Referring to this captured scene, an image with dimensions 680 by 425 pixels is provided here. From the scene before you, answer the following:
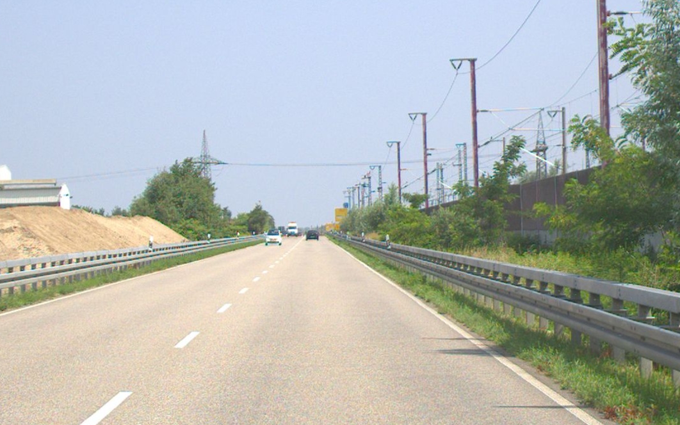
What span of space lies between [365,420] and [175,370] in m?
5.86

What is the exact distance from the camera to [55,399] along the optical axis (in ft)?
61.7

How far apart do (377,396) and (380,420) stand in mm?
2169

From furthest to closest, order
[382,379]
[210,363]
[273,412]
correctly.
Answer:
[210,363] → [382,379] → [273,412]

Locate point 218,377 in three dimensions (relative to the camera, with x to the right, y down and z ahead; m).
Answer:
(-1.19, 1.60, 21.37)

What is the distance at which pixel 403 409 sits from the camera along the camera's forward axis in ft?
58.6

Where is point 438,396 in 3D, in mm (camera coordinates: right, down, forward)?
(854, 1593, 19082)

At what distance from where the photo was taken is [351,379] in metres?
21.2

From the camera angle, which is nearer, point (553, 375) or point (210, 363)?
point (553, 375)

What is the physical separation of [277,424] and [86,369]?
641cm

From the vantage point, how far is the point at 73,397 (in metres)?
18.8

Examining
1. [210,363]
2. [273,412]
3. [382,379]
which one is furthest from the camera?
[210,363]

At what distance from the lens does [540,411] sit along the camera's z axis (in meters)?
17.7

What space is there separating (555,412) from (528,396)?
1393 millimetres

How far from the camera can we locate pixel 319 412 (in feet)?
57.3

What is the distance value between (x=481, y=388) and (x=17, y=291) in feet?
76.7

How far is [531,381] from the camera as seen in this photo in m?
21.0

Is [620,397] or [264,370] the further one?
[264,370]

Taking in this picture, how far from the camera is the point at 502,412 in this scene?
689 inches

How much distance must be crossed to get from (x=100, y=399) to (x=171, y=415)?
67.3 inches

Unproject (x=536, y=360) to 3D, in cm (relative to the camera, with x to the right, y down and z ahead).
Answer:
(218, 162, 2420)

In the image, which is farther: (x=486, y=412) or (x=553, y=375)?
(x=553, y=375)

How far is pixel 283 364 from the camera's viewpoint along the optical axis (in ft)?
77.0
